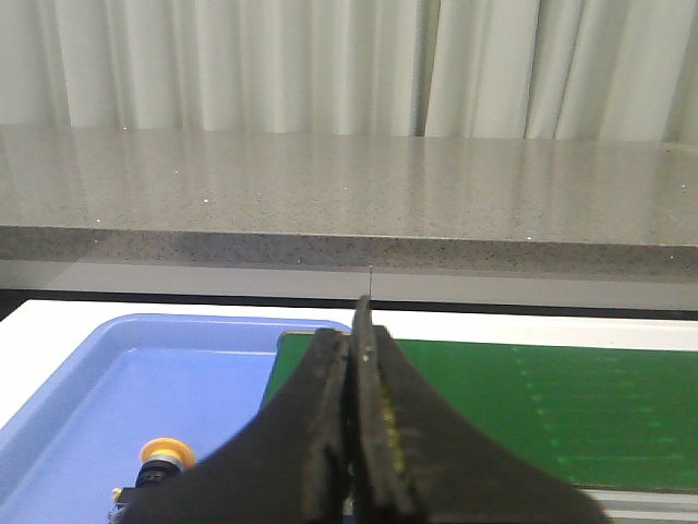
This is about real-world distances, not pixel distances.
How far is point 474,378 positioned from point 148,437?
0.265 metres

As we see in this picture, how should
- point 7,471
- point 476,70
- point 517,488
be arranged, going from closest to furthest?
1. point 517,488
2. point 7,471
3. point 476,70

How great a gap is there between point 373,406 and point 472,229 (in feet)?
1.853

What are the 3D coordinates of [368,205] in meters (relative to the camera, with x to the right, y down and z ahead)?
(0.024, -0.042, 0.710)

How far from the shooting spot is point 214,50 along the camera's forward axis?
1.116m

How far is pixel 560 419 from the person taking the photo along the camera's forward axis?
36.6 centimetres

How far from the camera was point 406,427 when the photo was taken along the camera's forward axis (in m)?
0.076

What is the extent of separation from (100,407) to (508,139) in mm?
957

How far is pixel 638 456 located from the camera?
33.4cm

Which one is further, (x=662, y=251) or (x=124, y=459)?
(x=662, y=251)

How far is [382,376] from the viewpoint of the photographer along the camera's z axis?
0.302ft

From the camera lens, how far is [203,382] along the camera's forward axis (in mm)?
500

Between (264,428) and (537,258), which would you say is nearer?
(264,428)

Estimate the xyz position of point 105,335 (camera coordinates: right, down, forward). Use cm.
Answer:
(-23.9, 9.6, 52.6)

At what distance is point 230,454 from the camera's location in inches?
2.74

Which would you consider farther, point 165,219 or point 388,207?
point 388,207

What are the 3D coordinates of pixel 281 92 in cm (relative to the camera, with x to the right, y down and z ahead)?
(-14.4, -30.8, 113.4)

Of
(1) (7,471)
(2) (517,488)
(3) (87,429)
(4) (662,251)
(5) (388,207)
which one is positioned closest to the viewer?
(2) (517,488)

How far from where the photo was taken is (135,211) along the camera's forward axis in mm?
675

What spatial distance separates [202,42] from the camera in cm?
110.5

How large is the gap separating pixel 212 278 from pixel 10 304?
0.255 metres

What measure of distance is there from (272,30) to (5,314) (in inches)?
28.38

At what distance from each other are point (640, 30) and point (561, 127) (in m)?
0.235
